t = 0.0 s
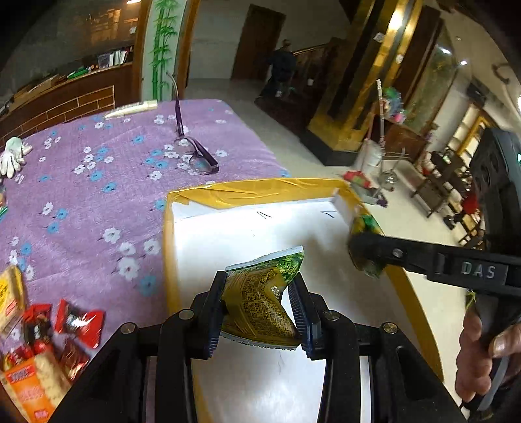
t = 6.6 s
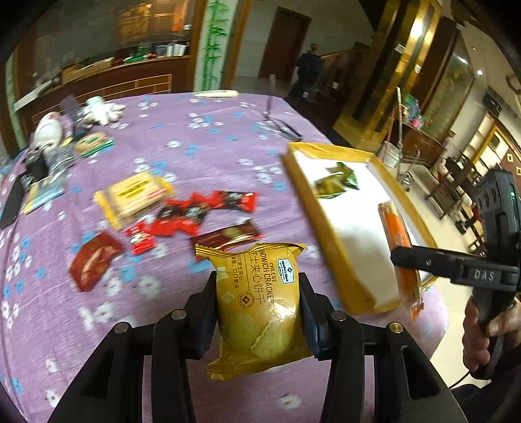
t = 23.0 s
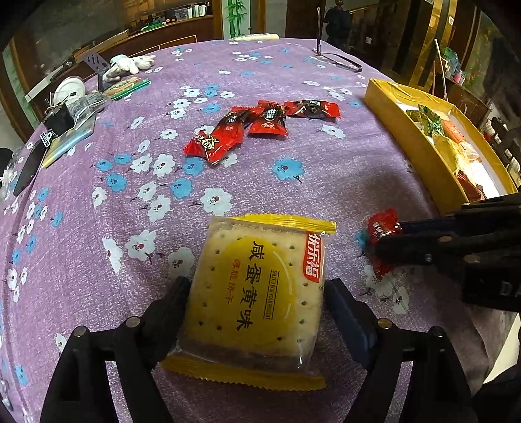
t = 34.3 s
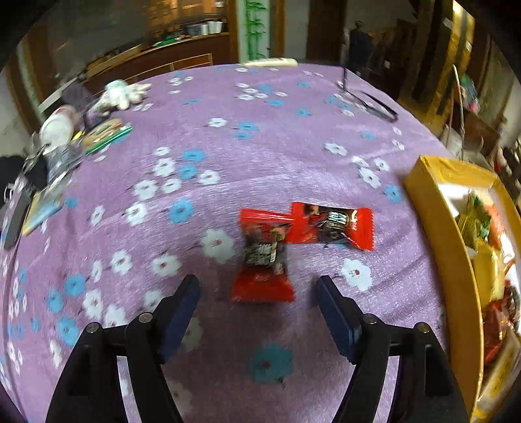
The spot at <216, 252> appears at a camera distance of 0.135 m.
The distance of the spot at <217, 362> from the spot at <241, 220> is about 0.095 m.
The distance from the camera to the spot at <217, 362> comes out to 0.097 m.
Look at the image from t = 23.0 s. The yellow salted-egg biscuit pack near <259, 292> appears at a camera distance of 0.095 m.
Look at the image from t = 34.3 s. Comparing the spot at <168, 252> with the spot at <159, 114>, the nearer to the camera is the spot at <168, 252>.
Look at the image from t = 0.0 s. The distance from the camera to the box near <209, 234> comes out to 0.213 m.
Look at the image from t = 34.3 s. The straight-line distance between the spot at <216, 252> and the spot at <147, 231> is 0.061 m.
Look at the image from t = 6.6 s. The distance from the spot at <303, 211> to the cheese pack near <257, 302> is 0.232 m.
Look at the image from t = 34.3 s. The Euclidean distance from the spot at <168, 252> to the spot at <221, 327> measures 0.065 m.
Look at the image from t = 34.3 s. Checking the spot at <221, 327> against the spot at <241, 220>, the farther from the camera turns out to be the spot at <241, 220>.
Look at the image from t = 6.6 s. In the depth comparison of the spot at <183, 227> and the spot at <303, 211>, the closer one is the spot at <183, 227>.
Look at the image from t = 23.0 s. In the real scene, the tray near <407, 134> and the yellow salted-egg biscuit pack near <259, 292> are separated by 0.228 m, point to point.
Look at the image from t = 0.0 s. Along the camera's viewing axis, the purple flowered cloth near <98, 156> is 0.256 m out.
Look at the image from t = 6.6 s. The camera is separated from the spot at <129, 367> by 0.045 m.
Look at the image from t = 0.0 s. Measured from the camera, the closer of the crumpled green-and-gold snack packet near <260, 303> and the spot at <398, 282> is the crumpled green-and-gold snack packet near <260, 303>.
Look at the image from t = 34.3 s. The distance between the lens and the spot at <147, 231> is 0.143 m.
